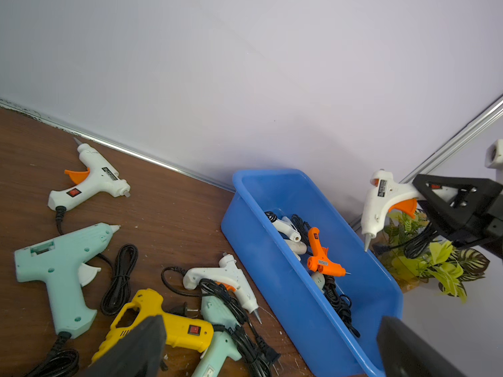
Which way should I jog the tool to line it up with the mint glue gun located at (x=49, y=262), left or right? left
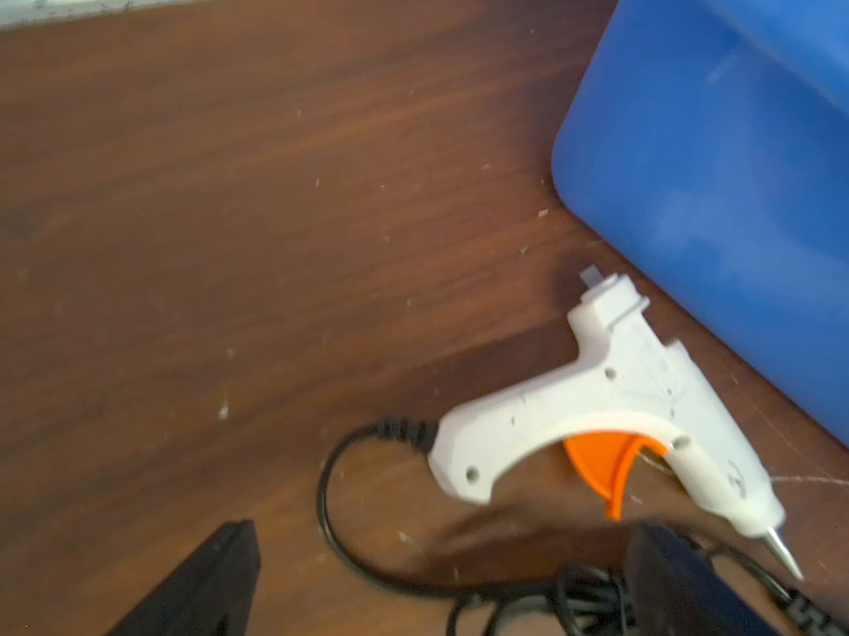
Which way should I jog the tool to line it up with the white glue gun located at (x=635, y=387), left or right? right
